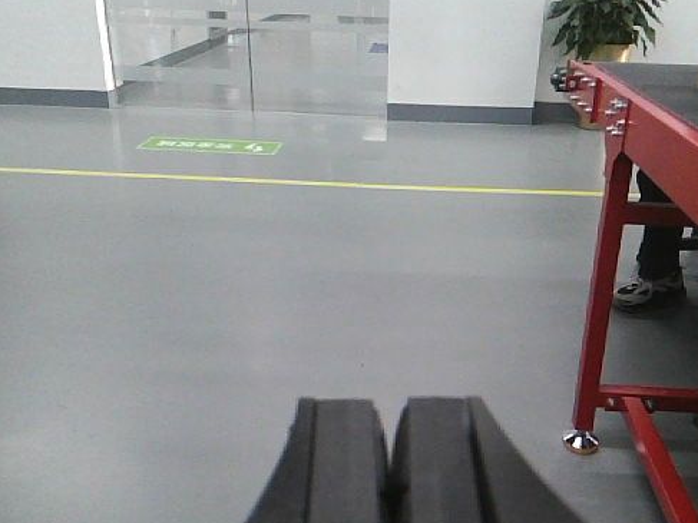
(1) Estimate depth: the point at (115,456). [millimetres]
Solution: 1554
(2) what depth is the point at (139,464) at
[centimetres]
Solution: 152.9
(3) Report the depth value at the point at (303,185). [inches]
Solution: 129.6
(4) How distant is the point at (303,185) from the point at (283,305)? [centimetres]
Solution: 120.7
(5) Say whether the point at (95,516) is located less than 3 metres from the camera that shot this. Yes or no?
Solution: Yes
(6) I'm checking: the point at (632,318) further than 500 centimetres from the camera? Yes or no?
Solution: No
